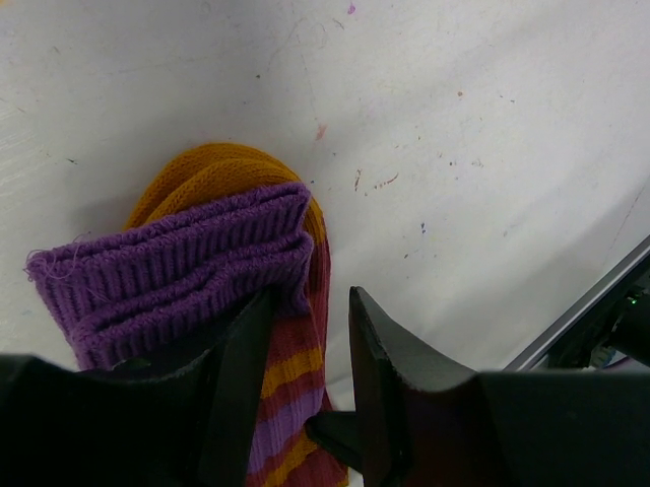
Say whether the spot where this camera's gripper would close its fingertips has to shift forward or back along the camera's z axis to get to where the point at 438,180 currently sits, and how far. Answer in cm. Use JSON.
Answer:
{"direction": "forward", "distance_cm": 4.0}

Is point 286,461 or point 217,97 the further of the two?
point 286,461

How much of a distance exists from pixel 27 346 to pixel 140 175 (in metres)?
0.063

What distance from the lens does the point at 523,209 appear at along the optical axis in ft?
0.792

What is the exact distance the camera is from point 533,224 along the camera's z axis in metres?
0.256

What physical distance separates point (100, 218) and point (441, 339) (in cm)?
20.5

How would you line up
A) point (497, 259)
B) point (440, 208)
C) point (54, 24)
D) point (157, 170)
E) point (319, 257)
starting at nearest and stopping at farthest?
point (54, 24) → point (157, 170) → point (319, 257) → point (440, 208) → point (497, 259)

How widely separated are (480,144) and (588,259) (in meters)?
0.206

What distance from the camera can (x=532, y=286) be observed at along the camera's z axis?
0.291 metres

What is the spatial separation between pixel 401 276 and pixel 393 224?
3.2 centimetres

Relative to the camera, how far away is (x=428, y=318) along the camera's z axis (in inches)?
9.14

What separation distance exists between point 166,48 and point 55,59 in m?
0.027

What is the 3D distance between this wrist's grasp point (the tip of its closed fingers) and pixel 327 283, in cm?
1.7

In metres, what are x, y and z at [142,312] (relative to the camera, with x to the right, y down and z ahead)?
(-0.049, 0.018, 0.106)

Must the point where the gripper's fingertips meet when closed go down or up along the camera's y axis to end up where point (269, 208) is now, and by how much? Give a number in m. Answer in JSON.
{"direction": "up", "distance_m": 0.029}

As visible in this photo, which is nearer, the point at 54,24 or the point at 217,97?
the point at 54,24

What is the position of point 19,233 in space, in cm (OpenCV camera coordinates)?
(-8.3, -0.3, 10.7)

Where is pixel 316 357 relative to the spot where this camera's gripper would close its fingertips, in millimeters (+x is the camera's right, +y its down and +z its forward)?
(3, 27, 10)

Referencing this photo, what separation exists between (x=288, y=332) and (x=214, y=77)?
91 mm

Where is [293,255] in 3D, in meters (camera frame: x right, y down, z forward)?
(-0.010, 0.003, 0.127)

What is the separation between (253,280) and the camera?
12.5 centimetres

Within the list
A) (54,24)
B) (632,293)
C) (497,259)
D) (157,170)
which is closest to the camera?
(54,24)

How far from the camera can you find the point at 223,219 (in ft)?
0.371

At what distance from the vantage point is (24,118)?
0.098m

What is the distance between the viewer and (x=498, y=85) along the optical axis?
18.6 cm

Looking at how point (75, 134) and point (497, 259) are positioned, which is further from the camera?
point (497, 259)

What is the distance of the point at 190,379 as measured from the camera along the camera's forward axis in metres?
0.065
